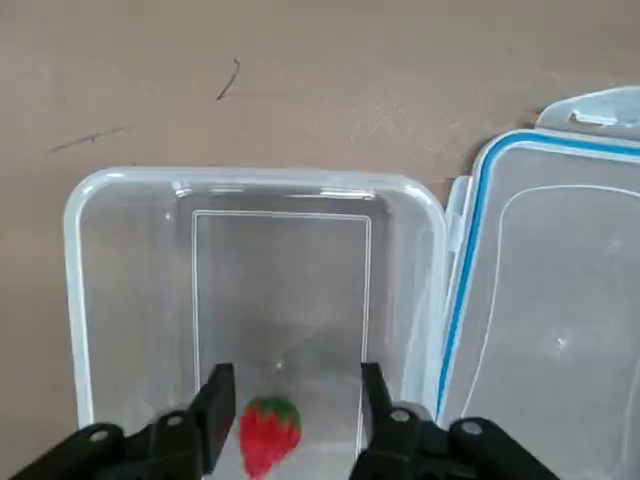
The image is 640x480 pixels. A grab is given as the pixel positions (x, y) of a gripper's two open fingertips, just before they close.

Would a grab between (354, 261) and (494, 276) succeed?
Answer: Yes

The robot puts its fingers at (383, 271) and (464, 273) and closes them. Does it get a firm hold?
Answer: Yes

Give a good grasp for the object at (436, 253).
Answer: [[290, 212], [294, 144]]

